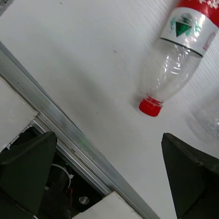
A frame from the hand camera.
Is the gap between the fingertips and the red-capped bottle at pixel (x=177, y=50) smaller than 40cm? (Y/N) Y
